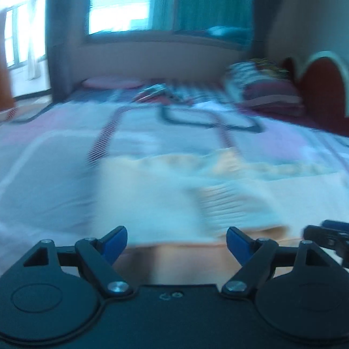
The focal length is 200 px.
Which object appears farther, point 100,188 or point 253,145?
point 253,145

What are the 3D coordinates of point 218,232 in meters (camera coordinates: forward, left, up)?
(0.204, -0.047, -0.062)

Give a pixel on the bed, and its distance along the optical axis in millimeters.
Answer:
(48, 150), 304 millimeters

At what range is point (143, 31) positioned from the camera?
4.991ft

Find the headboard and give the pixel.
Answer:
(344, 94)

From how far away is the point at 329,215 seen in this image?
23.7cm

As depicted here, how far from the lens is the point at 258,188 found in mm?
265

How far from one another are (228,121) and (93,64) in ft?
5.722

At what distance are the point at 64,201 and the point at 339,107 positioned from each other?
62.49 inches

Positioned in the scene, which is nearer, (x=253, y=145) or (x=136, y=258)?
(x=136, y=258)

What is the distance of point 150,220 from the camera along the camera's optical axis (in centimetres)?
21.1

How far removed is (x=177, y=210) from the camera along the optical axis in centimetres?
22.8

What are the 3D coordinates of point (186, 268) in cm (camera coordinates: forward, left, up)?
(17.1, -1.1, -8.7)

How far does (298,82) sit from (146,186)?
184.1 centimetres

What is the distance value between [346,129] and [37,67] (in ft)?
14.139

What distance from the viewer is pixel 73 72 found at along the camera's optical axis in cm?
161.5

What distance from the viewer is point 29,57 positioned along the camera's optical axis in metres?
2.423

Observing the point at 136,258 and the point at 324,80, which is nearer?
the point at 136,258

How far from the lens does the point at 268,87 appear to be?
1.211 metres
